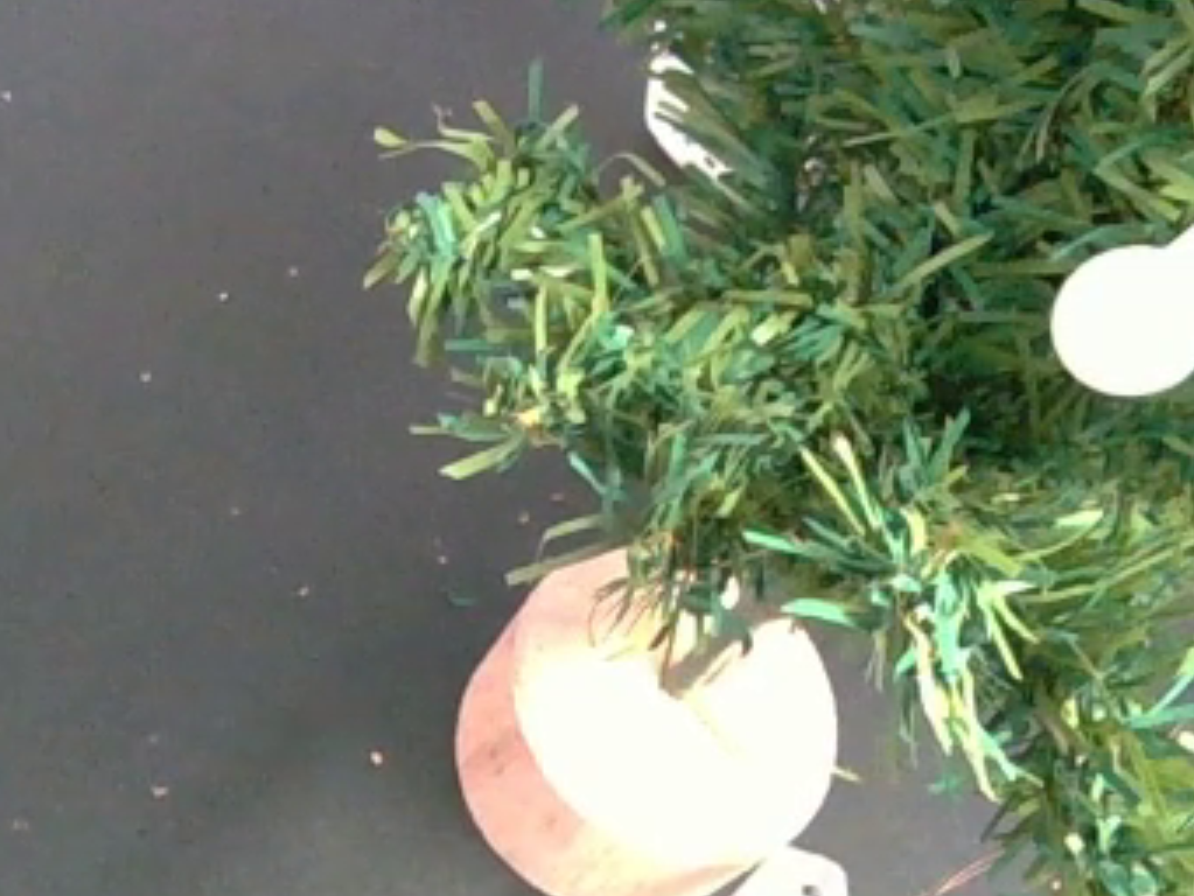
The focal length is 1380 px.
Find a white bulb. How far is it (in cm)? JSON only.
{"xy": [1136, 309], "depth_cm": 14.2}
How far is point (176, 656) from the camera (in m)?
0.384
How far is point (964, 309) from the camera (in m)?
0.223
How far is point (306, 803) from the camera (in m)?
0.373
